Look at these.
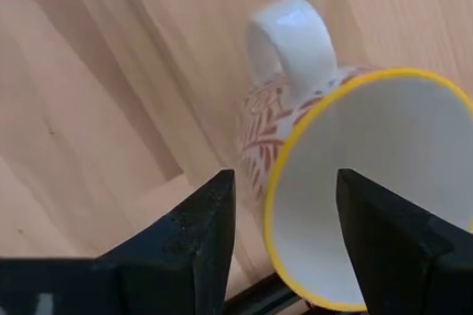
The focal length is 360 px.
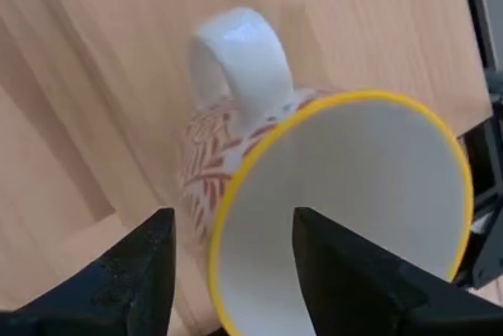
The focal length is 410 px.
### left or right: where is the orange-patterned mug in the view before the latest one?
Right

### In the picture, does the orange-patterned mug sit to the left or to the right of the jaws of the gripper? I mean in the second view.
Right

